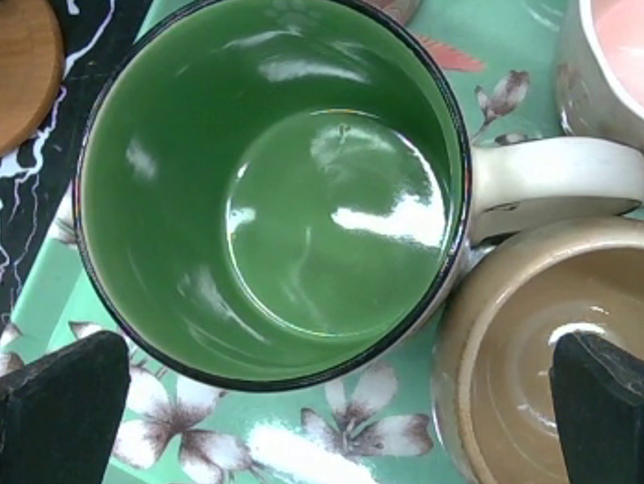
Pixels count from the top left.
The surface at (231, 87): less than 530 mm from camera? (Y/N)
Y

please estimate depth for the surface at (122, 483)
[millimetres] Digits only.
293

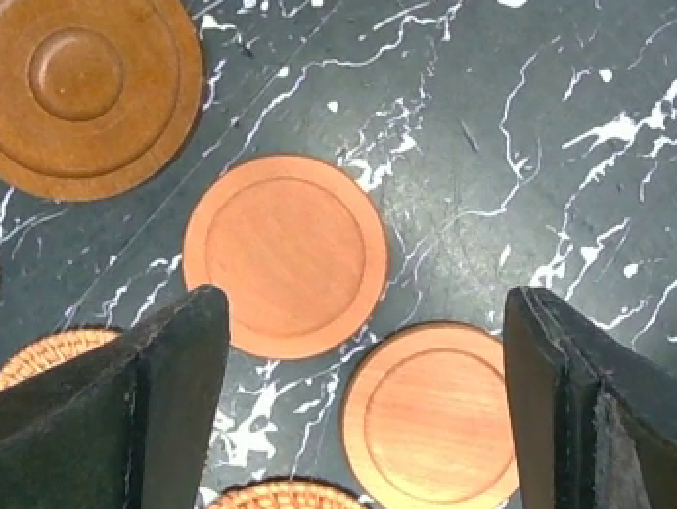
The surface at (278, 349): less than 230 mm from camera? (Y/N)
N

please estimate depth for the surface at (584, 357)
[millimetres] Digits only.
101

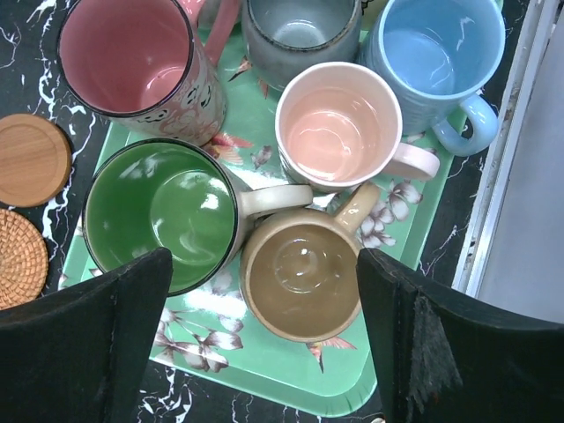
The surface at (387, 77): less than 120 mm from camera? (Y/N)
N

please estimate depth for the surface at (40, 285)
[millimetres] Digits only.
331

